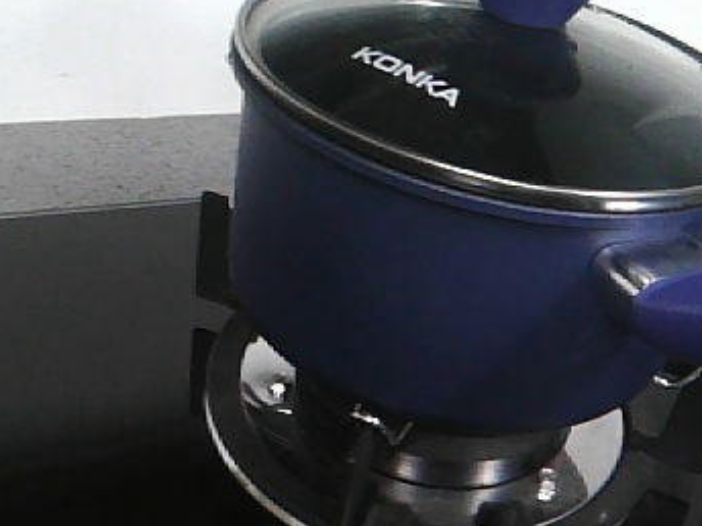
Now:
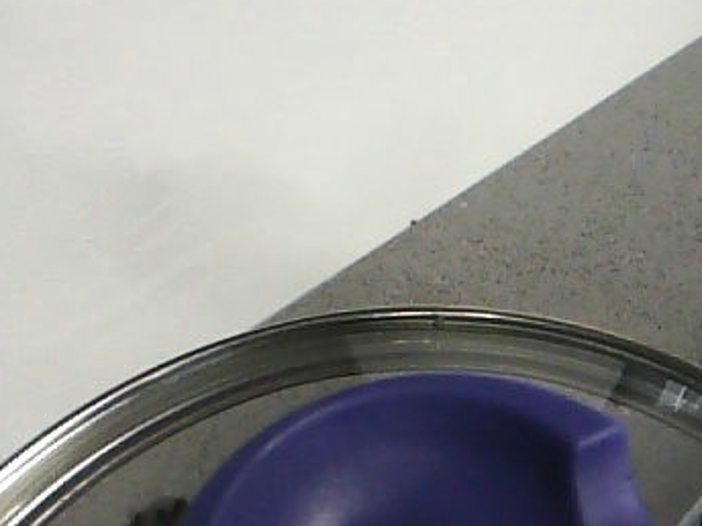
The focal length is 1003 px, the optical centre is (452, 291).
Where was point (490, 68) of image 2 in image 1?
[661, 8]
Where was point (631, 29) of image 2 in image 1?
out of view
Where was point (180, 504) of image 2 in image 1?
on the gripper
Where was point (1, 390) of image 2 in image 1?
hidden
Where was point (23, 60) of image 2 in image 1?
out of view
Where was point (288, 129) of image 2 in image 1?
out of view
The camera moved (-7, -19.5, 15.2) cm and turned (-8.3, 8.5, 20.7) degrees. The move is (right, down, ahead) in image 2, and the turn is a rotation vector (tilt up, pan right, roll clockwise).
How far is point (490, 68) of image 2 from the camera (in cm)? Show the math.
Match in image 1: (661, 8)
Lens distortion: small
With the camera's turn undone = (661, 8) rotated by (8.3, -8.5, -20.7) degrees = (375, -182)
Disparity in y = -182 - 68 = -250 px
Pixels from centre = -182 - 291 = -473 px
Depth = (focal length * move down - pixels from centre * move ahead) / disparity = (1003 * (-19.5) - (-473) * 15.2) / (-250) = (-19558.5 - (-7189.6)) / (-250) = -12368.9 / (-250) = 49.5 cm
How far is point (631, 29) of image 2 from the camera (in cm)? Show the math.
Match in image 1: out of view, so can't triangulate
Estimated depth: about 58.5 cm
